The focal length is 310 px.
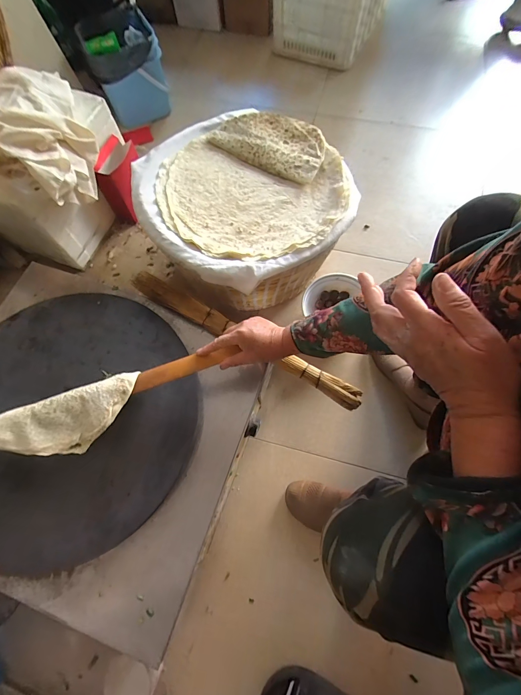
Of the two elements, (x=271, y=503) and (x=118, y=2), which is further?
(x=118, y=2)

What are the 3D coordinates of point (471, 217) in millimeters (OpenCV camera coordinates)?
(316, -195, 468)

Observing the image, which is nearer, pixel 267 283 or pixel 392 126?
pixel 267 283

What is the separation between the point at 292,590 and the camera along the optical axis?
2.177 ft

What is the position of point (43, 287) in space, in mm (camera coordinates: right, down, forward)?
(-531, -147, 767)

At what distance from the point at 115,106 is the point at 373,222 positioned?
1079 millimetres

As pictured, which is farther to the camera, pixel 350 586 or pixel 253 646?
pixel 253 646

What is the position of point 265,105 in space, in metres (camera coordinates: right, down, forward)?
(0.020, -0.982, 1.268)

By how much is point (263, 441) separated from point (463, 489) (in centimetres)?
55.6

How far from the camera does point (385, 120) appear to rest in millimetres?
1156

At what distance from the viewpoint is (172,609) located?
52.1 centimetres

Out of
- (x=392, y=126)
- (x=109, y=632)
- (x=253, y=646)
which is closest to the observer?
(x=109, y=632)

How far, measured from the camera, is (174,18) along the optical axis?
5.511 ft

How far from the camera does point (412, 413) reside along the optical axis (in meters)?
0.769

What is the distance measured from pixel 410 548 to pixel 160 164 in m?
0.857

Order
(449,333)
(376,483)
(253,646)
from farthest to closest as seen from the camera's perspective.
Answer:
(253,646)
(376,483)
(449,333)

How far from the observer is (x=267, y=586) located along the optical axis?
2.190 ft

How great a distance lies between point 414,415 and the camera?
2.517 feet

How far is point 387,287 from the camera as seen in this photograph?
0.441 metres

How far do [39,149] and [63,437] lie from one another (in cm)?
67.4

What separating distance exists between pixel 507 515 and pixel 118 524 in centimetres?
53.9

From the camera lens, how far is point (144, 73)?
108.9 centimetres

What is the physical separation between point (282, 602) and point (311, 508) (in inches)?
7.92
